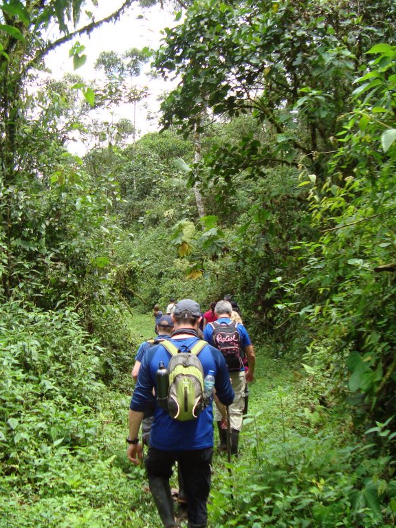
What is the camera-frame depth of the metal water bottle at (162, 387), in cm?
358.0
